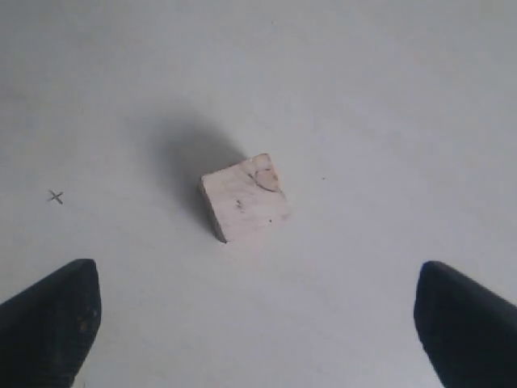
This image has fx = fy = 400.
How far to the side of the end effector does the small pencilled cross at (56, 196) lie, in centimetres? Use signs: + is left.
11.4
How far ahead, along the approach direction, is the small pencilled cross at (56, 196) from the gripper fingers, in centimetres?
11.3
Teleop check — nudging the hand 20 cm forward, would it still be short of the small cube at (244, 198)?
no
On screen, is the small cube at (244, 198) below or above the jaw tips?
above
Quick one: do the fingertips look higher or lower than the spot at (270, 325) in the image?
higher
